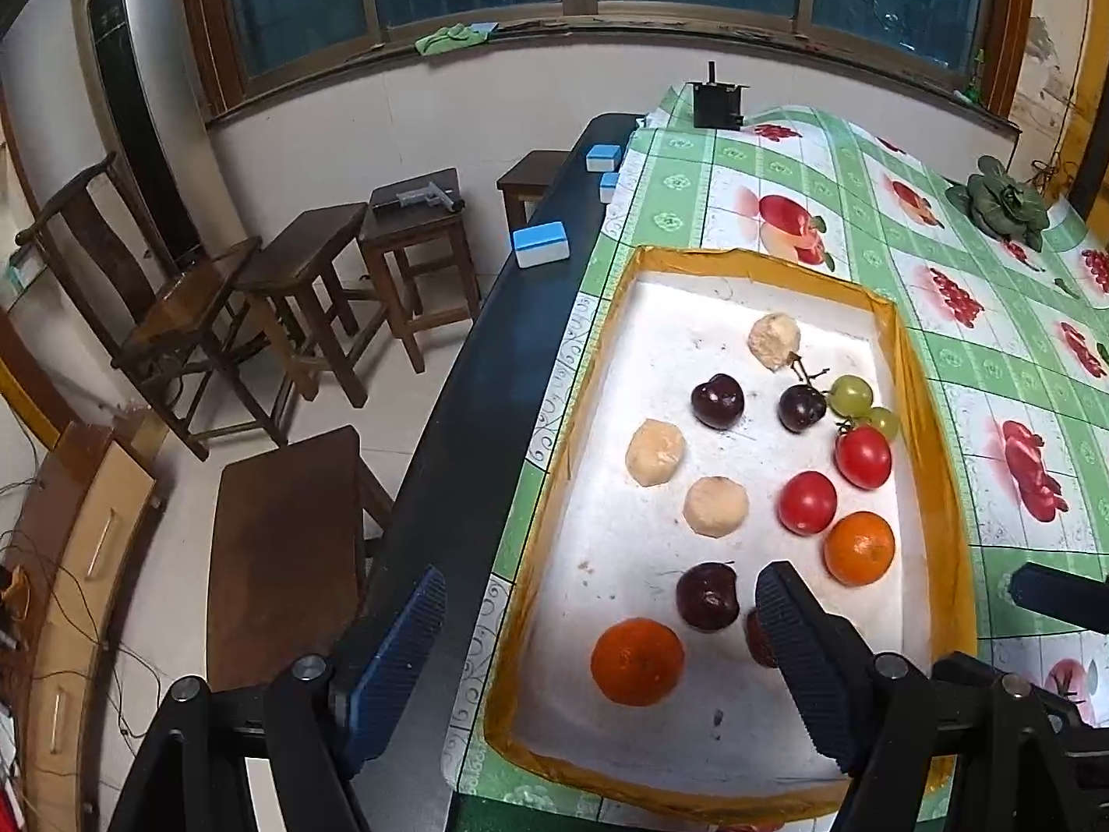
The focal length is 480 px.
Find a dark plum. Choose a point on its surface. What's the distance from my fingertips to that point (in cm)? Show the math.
Where the fingertips would meet: at (598, 564), depth ≈ 13.1 cm
Dark plum: at (708, 597), depth ≈ 18.6 cm
Ahead = object depth - fingertip depth = 18.6 - 13.1 = 5.5 cm
Right of the fingertips ≈ 4.5 cm
Down from the fingertips ≈ 3.0 cm
Straight-line distance = sqrt(ahead^2 + right^2 + down^2) = sqrt(5.5^2 + 4.5^2 + 3.0^2) = 7.7 cm
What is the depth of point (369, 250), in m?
1.007
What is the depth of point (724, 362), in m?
0.287
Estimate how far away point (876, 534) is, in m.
0.192
